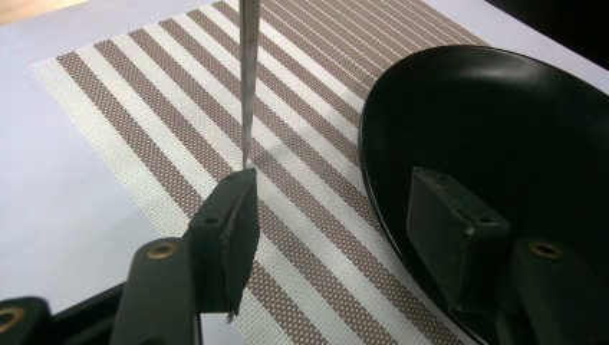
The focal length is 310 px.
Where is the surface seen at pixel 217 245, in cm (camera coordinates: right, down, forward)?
(-1.9, 1.6, 6.9)

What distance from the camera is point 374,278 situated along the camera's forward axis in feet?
0.502

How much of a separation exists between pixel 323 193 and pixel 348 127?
5.2cm

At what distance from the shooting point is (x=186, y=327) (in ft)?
0.157

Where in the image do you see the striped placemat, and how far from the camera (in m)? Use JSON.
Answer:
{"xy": [216, 108], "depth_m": 0.191}

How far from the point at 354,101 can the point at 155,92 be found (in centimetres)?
12.7

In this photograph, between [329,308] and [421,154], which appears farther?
[421,154]

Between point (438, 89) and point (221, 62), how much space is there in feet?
0.491

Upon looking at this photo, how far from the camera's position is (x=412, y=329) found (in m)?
0.143

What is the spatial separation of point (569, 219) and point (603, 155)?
6.1 centimetres

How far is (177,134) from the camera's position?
0.582 feet

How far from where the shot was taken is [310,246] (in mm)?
156

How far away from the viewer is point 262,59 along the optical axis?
219 millimetres

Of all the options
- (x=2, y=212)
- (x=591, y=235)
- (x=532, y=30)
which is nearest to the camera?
(x=2, y=212)

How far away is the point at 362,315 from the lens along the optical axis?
0.469ft

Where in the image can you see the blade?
[246, 79]

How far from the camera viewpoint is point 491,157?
0.196m

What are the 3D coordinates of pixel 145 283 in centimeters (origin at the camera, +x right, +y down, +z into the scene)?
(-2.9, 2.0, 5.6)

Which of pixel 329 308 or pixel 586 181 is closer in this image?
pixel 329 308
